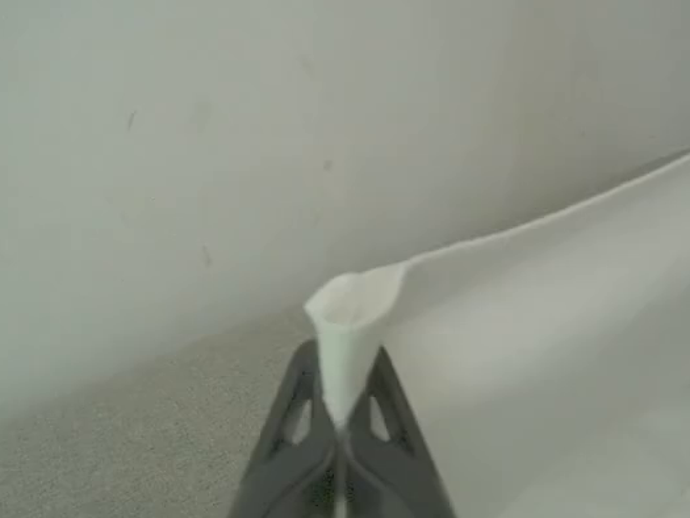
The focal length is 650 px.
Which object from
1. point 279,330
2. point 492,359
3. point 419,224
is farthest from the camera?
point 419,224

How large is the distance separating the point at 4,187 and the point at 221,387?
0.220 metres

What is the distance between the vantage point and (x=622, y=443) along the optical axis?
297 millimetres

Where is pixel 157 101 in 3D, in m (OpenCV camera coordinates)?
(-0.139, -0.116, 0.483)

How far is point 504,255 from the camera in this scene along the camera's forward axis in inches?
5.81

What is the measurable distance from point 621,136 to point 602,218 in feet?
2.150

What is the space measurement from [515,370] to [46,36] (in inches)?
16.07

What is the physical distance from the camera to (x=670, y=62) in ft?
2.403

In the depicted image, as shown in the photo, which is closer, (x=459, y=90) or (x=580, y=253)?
(x=580, y=253)

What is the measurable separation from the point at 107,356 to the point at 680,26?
0.690 meters

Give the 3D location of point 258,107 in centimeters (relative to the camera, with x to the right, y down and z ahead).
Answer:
(-6.9, -12.1, 52.1)

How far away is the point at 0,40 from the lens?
419 millimetres

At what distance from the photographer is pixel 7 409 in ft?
1.753

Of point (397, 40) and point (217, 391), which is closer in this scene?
point (217, 391)

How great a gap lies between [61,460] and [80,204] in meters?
0.208

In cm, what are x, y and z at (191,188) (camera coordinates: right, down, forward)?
(-12.4, -5.6, 52.6)

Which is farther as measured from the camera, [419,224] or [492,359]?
[419,224]

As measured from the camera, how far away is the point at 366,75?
554 millimetres

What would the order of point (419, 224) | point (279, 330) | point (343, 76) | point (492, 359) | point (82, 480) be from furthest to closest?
point (419, 224)
point (343, 76)
point (279, 330)
point (82, 480)
point (492, 359)

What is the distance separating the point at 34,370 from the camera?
532 millimetres

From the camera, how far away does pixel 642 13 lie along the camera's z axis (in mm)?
679

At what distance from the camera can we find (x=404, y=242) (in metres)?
0.657

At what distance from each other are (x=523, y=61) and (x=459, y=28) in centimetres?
8.9
